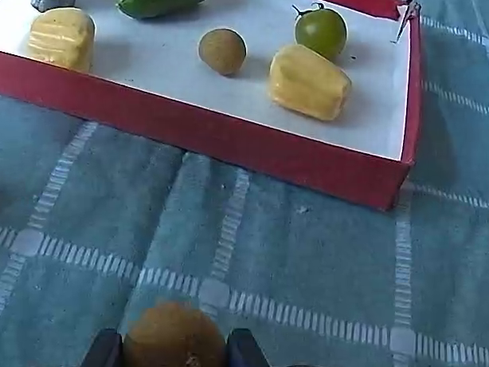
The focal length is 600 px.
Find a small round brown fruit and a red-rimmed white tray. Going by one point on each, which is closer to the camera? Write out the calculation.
Small round brown fruit: at (220, 49), depth ≈ 35.2 cm
Red-rimmed white tray: at (366, 157), depth ≈ 27.8 cm
Comparison: 27.8 < 35.2
Closer to the camera: red-rimmed white tray
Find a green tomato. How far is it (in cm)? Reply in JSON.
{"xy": [322, 31], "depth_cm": 36.8}
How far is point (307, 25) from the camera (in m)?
0.373
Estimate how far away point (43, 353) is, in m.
0.234
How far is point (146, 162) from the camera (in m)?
0.308
